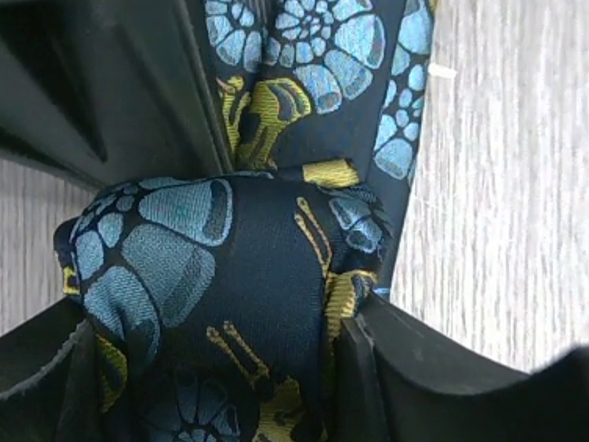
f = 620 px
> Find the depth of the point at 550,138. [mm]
164
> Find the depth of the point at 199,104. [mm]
122
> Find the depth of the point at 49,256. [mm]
158
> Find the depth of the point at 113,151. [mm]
127
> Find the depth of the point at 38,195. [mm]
157
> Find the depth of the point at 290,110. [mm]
149
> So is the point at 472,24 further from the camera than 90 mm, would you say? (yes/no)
Yes.
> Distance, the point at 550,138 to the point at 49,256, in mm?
134
